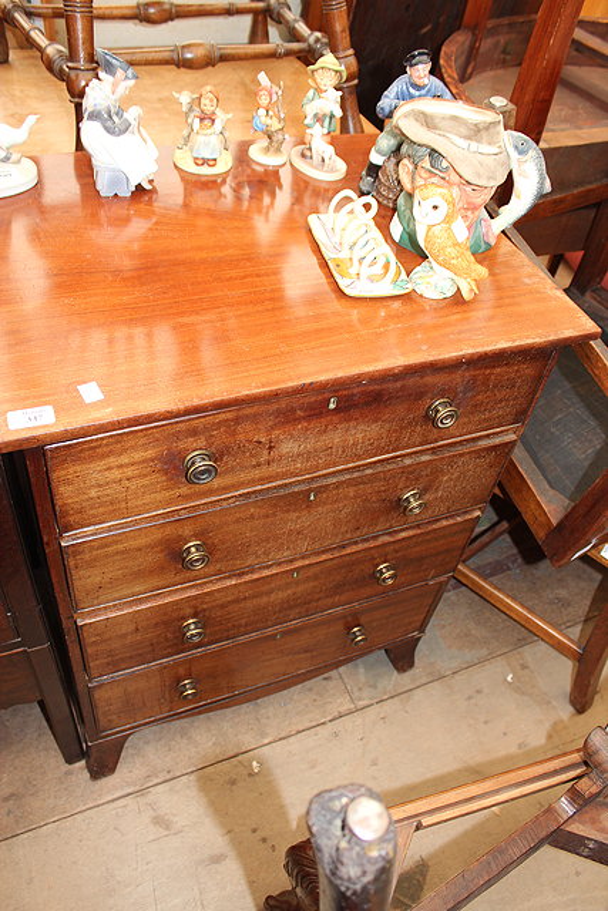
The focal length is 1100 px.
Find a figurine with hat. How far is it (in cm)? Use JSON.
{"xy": [116, 131], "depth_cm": 137.0}
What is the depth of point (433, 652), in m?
2.116
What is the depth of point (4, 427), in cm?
115.6
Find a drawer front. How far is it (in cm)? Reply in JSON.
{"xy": [281, 440], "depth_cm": 133.3}
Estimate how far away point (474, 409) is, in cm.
144.5
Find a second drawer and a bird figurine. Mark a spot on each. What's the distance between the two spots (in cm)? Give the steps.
Second drawer: pixel (278, 524), depth ≈ 146.7 cm
Bird figurine: pixel (446, 238), depth ≈ 133.8 cm
Difference across the image ≈ 41.2 cm
Depth difference = 146.7 - 133.8 = 12.9 cm
Distance = √(difference across the image² + depth difference²) = √(41.2² + 12.9²) = 43.2 cm
